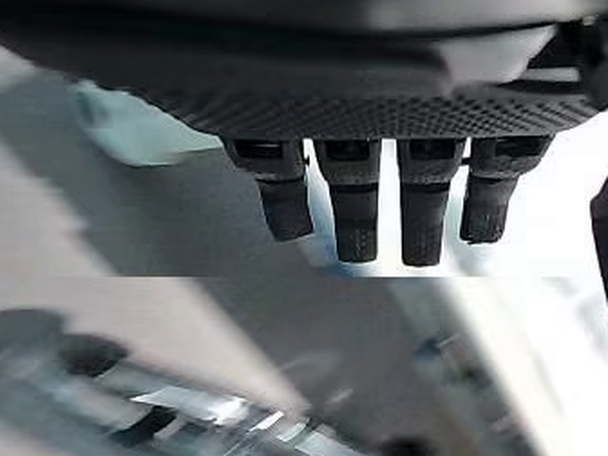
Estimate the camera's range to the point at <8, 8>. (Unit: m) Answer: Close to 0.059 meters.
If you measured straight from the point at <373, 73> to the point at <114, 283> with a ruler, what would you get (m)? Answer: ~0.747 meters
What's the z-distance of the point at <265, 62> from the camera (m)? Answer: Somewhere near 0.065 meters.
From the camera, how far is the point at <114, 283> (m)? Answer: Roughly 0.764 meters.
